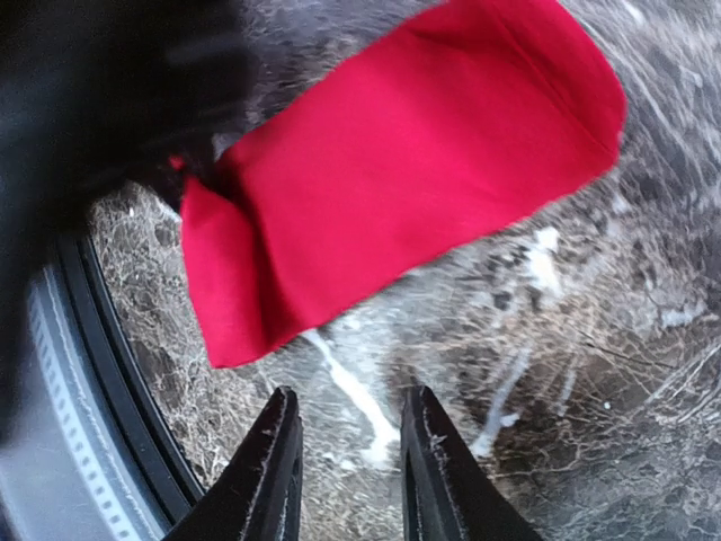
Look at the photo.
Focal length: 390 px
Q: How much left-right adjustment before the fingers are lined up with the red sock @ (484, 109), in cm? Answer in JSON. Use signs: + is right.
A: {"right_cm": 3.9}
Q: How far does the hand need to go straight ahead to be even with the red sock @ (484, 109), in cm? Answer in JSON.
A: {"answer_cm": 6.5}
